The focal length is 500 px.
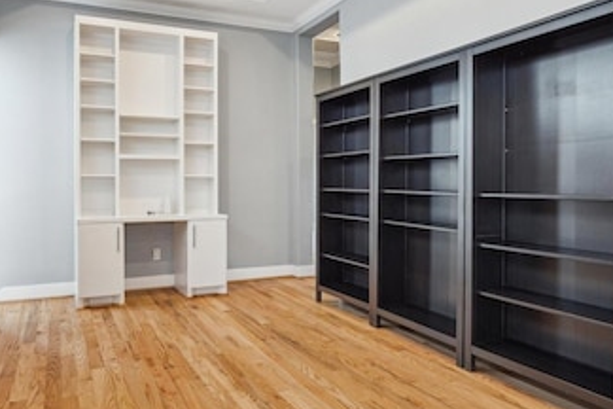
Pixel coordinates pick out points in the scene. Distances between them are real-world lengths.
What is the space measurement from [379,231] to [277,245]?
7.35ft

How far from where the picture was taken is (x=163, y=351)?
10.5ft

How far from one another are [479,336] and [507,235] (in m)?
0.61

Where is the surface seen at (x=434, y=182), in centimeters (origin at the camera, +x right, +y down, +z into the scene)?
(88, -16, 364)

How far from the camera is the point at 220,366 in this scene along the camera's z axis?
295cm

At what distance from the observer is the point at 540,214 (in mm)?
2930

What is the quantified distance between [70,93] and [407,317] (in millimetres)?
3617

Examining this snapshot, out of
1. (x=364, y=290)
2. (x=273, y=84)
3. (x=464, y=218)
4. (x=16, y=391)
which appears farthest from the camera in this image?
(x=273, y=84)

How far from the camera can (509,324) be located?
3.09 m

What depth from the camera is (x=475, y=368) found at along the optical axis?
301cm

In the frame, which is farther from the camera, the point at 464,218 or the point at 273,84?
the point at 273,84

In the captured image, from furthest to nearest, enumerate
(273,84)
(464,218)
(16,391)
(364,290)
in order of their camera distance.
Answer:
(273,84) → (364,290) → (464,218) → (16,391)

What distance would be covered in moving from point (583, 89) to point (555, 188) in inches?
20.6

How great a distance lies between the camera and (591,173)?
8.75ft

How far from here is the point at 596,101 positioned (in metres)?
2.65

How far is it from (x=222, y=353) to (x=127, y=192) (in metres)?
2.36

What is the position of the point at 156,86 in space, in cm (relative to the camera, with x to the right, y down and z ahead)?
(-152, -119, 491)

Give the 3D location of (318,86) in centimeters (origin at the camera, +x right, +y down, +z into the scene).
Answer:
(16, -188, 800)

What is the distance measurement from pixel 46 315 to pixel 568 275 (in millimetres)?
3769

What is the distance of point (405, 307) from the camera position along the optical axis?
3.80 meters

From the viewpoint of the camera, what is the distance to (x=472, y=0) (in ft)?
11.2

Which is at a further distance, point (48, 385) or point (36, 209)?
point (36, 209)

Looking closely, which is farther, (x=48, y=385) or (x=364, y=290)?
(x=364, y=290)
